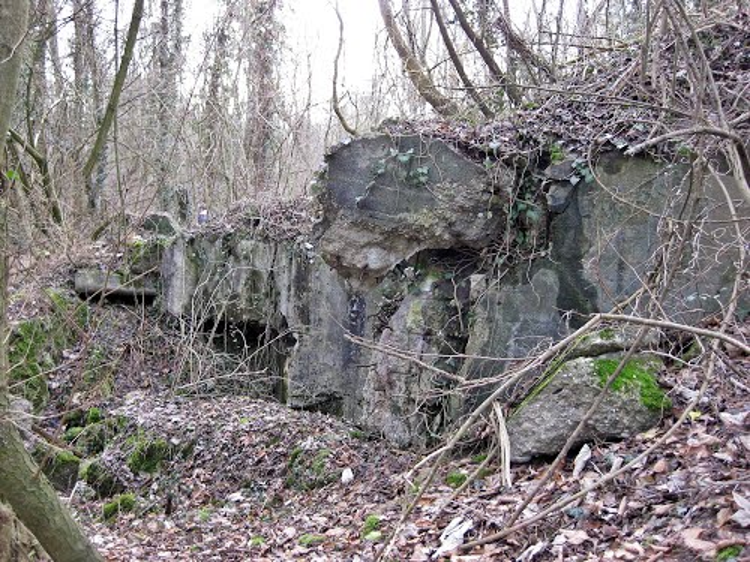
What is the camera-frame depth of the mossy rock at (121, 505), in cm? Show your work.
Edge pixels: (102, 512), (136, 499)
Actual span across the view ~ 32.4 cm
Apparent span = sqrt((136 - 102)**2 + (512 - 499)**2) = 36 px
Focal length ~ 690 px
Distance from the camera = focal length * actual span / apparent span = 690 * 32.4 / 36 = 621.0 cm
